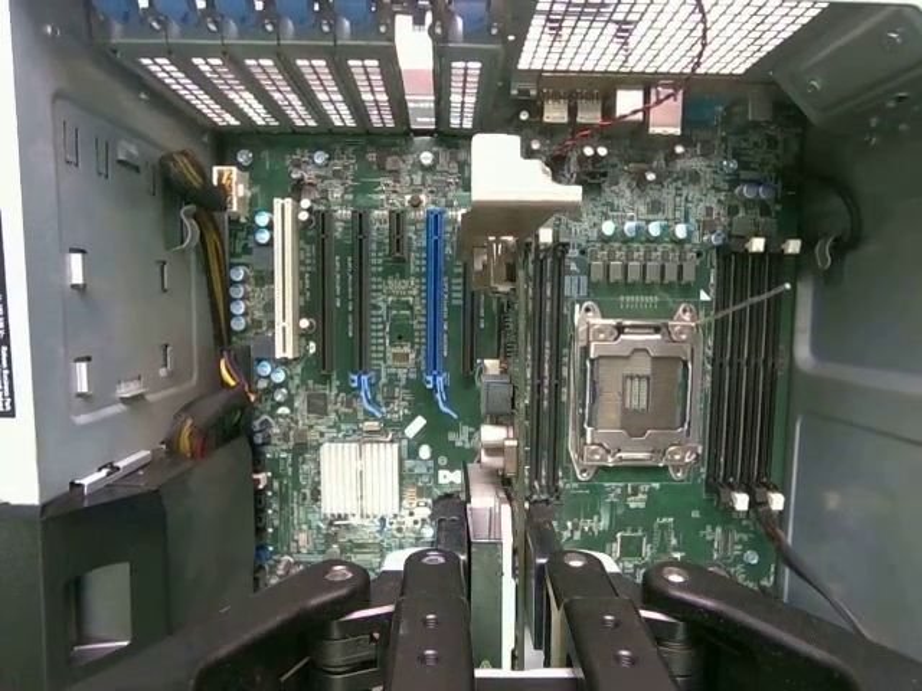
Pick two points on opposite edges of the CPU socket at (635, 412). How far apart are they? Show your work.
True size ~ 8.4 cm
Edge pixels: (635, 320), (635, 467)
Size in the image = 467 - 320 = 147 px
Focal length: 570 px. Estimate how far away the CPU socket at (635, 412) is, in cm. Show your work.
Distance = focal length * true size / size in the image = 570 * 8.4 / 147 = 32.6 cm
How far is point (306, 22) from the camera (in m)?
0.198
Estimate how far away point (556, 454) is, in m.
0.326
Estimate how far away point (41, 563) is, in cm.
17.8
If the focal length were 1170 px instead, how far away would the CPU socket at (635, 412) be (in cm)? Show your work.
Distance = focal length * true size / size in the image = 1170 * 8.4 / 147 = 66.9 cm
